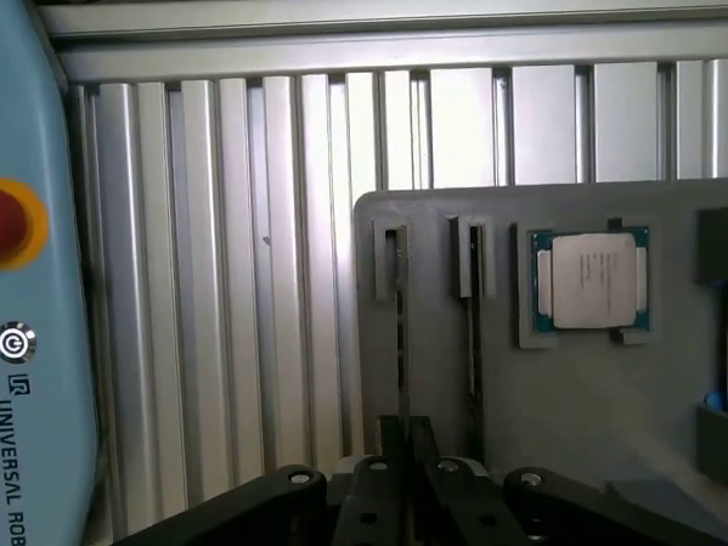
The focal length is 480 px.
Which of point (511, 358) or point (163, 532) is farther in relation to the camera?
point (511, 358)

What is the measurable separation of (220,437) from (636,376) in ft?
0.675

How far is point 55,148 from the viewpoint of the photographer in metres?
0.197

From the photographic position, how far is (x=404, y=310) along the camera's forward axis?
0.223 m

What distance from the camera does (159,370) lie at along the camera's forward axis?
239 millimetres

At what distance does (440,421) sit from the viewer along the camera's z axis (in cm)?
22.7

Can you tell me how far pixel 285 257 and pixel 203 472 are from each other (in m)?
0.117

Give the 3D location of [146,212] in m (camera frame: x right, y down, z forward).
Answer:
(-0.108, -0.030, 0.238)

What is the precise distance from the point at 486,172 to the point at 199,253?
14.7cm

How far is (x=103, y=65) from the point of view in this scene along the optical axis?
9.29 inches

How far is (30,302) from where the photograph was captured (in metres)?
0.196

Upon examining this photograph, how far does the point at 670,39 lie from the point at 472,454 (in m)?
0.221

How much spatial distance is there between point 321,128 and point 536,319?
0.137 metres

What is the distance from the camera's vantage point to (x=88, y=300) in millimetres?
239

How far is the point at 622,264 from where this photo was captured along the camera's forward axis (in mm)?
212

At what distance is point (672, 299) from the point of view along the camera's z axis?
0.224 m

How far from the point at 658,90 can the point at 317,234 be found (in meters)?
0.181

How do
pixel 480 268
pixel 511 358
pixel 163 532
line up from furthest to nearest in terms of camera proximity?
pixel 511 358 → pixel 480 268 → pixel 163 532

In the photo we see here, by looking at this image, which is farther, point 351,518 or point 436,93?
point 436,93

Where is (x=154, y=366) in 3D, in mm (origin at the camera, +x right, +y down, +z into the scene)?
(-105, 47, 239)

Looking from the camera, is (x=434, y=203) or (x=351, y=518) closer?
(x=351, y=518)

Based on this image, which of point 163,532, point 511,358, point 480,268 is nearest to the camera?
point 163,532

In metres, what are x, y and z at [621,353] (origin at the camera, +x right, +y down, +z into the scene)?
(0.123, 0.038, 0.225)
